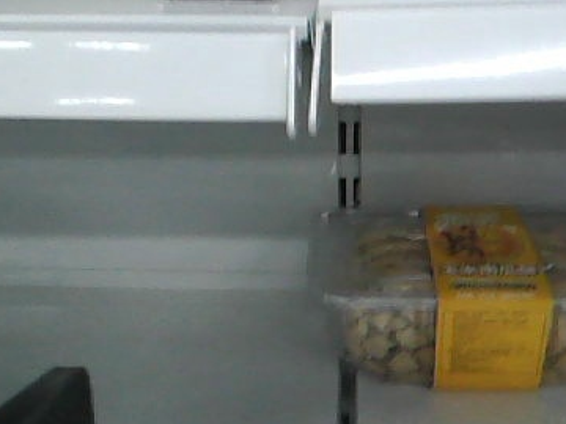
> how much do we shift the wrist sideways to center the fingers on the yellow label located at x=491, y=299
right 106 mm
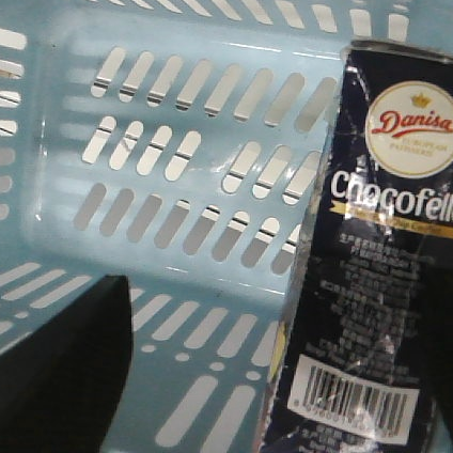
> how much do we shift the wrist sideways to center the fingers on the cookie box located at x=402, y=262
right 30 mm
